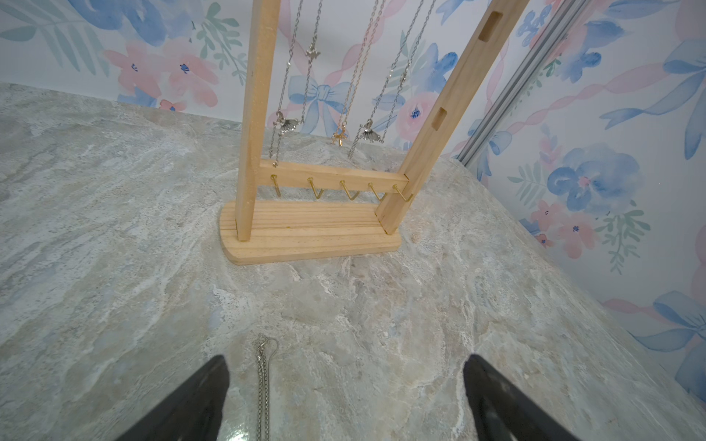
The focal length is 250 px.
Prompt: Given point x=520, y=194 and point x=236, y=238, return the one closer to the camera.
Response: Point x=236, y=238.

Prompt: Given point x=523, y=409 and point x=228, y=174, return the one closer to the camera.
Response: Point x=523, y=409.

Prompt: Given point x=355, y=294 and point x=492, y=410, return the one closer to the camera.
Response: Point x=492, y=410.

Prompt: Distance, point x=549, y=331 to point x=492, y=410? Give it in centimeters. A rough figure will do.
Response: About 41cm.

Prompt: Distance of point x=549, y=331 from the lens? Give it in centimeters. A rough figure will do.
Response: About 38cm.

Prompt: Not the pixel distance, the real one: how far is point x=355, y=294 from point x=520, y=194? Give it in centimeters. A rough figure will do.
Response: About 59cm.

